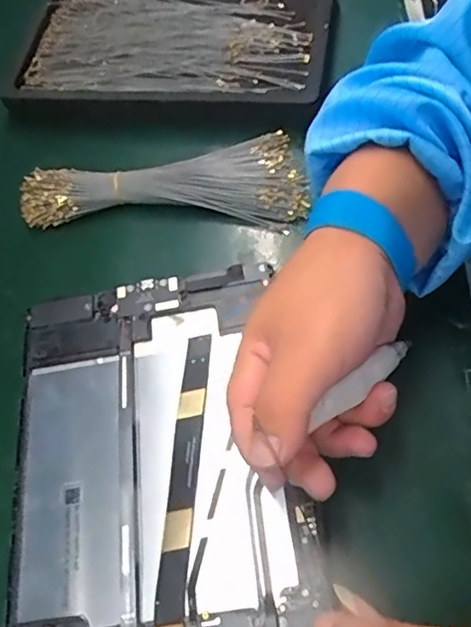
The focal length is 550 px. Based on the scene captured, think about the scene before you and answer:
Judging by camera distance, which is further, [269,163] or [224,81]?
[224,81]

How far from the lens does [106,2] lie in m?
0.49

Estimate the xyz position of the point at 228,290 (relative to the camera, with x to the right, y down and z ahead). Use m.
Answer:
(-0.004, -0.013, 0.319)

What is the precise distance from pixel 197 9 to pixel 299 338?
1.192ft

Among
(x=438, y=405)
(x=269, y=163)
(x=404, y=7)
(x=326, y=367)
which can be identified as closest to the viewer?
(x=326, y=367)

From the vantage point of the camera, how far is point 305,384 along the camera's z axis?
203 mm

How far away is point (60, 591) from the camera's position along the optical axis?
0.25 metres

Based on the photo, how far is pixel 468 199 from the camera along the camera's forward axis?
24.5 centimetres

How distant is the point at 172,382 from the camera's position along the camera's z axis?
29.7cm

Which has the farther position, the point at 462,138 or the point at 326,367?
the point at 462,138

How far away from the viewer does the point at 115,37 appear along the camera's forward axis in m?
0.46

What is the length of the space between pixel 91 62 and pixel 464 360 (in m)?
0.36

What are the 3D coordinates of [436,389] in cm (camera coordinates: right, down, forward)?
(11.3, 4.3, 30.2)

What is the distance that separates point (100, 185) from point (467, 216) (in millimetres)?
244

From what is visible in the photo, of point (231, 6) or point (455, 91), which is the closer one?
point (455, 91)

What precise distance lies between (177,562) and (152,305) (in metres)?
0.14

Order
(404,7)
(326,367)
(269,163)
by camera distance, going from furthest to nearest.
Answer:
(404,7) > (269,163) > (326,367)

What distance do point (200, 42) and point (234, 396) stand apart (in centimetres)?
32.7

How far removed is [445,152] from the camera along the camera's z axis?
0.791ft

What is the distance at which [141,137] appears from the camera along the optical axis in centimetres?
42.2

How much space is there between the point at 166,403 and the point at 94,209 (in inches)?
6.62

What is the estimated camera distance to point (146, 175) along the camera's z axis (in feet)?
1.28

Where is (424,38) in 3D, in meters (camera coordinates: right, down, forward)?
(0.091, -0.131, 0.271)
